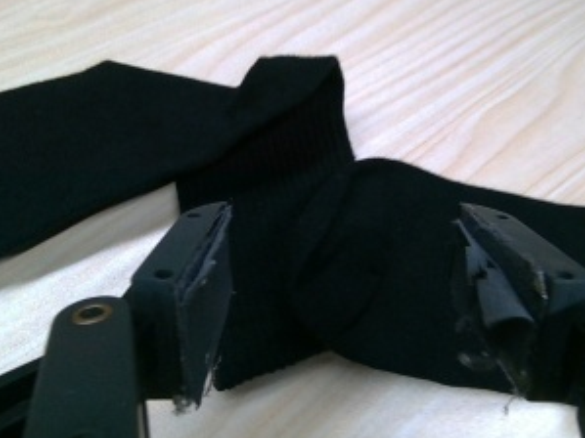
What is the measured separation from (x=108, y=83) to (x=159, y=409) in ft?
0.433

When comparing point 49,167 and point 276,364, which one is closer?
point 276,364

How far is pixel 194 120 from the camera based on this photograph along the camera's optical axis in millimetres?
175

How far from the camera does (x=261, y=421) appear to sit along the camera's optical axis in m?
0.136

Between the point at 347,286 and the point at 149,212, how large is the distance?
3.14 inches

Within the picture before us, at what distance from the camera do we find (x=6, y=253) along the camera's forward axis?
15.1 centimetres

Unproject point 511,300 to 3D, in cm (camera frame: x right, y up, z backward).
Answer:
(4.1, -1.5, -7.7)

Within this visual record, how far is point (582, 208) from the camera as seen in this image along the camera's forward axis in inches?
6.95

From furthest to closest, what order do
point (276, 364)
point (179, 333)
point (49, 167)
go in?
point (49, 167), point (276, 364), point (179, 333)

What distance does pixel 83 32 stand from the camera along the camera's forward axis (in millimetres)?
199

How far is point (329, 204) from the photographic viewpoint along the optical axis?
0.525 ft

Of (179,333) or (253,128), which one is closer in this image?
(179,333)

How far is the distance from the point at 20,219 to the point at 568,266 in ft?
0.551

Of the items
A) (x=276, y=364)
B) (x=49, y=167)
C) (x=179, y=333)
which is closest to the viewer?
(x=179, y=333)

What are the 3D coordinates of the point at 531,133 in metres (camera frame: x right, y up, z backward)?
(0.112, 0.040, -0.194)

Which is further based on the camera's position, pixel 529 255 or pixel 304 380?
pixel 304 380

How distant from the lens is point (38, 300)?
0.147 metres

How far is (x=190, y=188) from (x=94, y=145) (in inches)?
1.67

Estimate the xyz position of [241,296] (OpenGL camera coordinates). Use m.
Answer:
(-0.017, -0.026, -0.144)

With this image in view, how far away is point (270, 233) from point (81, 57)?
12.3 cm

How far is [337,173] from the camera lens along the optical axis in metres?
0.169

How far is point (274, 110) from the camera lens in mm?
171

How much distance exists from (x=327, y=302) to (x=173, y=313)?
3.07 inches
